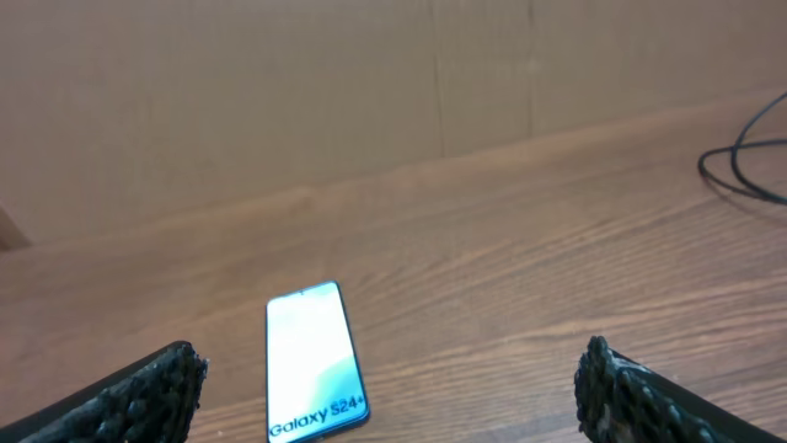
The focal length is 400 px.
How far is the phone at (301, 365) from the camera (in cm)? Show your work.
Real size ~ 7.4 cm
Edge pixels: (267, 374), (354, 352)
Size in pixels = sqrt((354 - 267)**2 + (374 - 352)**2) = 90 px
Depth = focal length * real size / size in pixels = 400 * 7.4 / 90 = 32.9 cm
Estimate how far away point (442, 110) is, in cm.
61.7
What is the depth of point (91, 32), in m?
0.499
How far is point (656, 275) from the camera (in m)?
0.361
